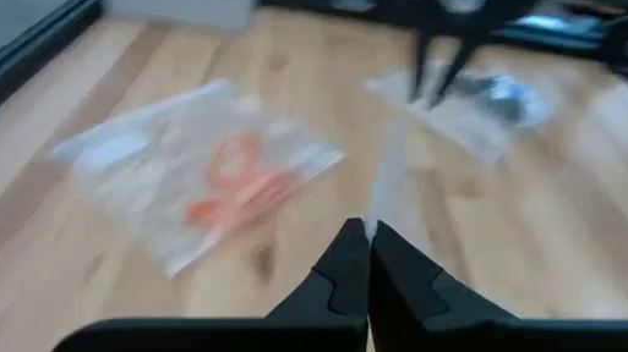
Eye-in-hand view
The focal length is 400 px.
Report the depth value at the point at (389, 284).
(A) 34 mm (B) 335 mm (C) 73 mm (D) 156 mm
C
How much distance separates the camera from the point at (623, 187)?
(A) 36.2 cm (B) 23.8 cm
A
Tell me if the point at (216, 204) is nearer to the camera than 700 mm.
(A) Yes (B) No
A
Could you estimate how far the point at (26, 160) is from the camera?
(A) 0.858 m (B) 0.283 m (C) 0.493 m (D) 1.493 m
B
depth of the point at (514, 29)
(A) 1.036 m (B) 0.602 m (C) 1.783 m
B
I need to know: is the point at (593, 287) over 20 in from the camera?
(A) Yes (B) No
B
